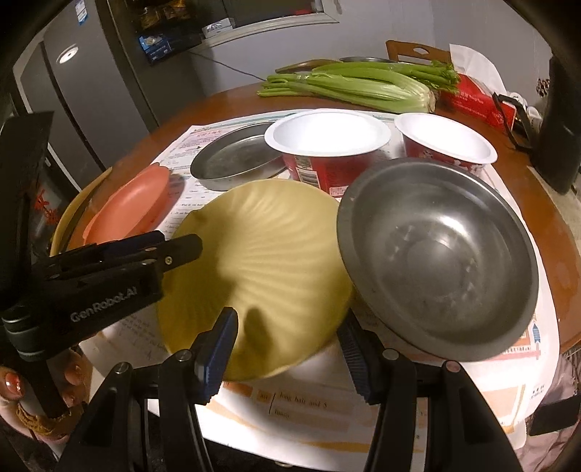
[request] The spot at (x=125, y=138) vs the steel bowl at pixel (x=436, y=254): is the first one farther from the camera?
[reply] Yep.
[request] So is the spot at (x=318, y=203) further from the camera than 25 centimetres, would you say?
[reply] Nope.
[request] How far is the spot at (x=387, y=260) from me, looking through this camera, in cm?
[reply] Approx. 14.3 centimetres.
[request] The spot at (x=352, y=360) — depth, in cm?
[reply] Approx. 8.7 centimetres.
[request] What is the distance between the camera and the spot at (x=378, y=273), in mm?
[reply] Approx. 138 millimetres.
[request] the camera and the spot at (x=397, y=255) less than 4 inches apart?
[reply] Nope.
